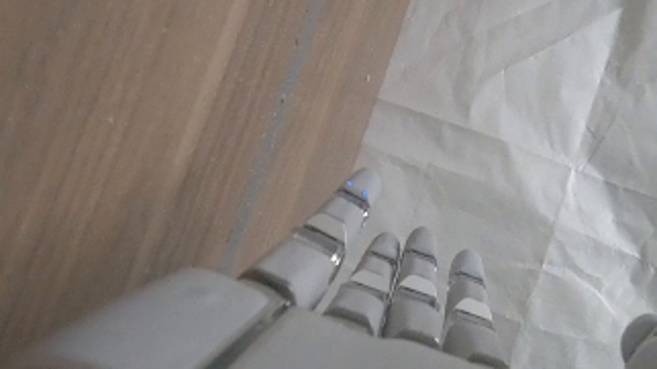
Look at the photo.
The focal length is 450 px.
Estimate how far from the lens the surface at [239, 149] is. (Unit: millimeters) From the viewpoint of this photo, the surface at [239, 149] is 266 mm away.
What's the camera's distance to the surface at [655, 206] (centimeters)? The distance between the lens and the surface at [655, 206] is 44.1 cm.
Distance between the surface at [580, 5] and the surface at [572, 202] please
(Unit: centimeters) The segment joining the surface at [580, 5] and the surface at [572, 202] has a length of 21.3 cm.
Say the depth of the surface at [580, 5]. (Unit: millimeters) In camera coordinates, the surface at [580, 5] has a depth of 492 mm.
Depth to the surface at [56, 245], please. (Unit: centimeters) The distance between the lens and the surface at [56, 245] is 16.9 cm.
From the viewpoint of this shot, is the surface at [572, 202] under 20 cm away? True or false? false
